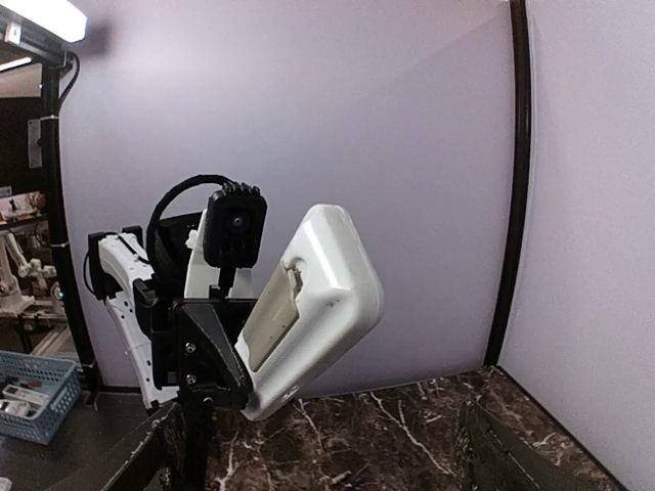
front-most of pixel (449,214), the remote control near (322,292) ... the remote control near (322,292)
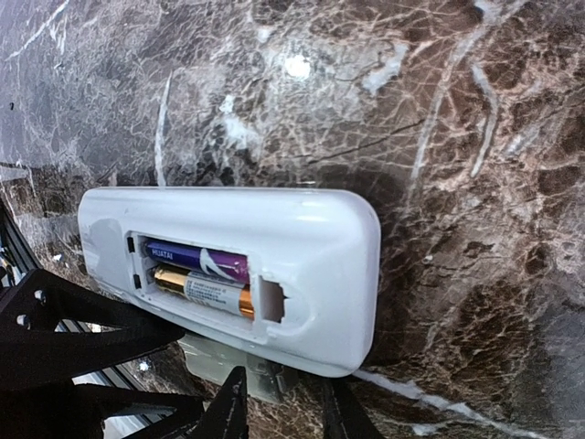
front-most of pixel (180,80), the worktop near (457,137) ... the worktop near (457,137)
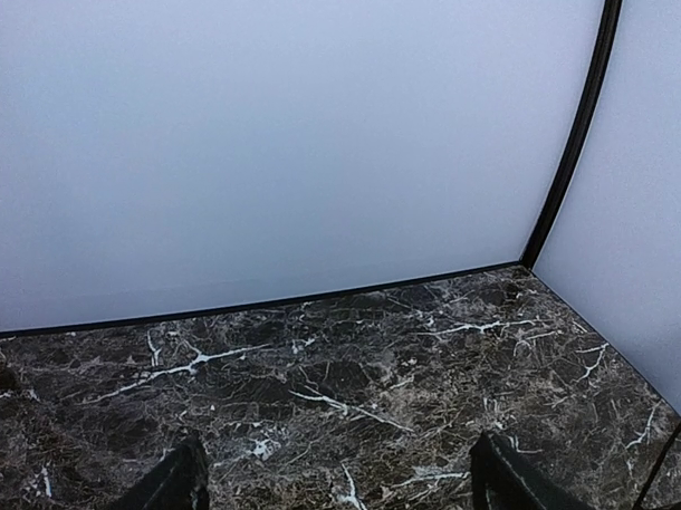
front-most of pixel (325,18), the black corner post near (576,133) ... pixel (325,18)
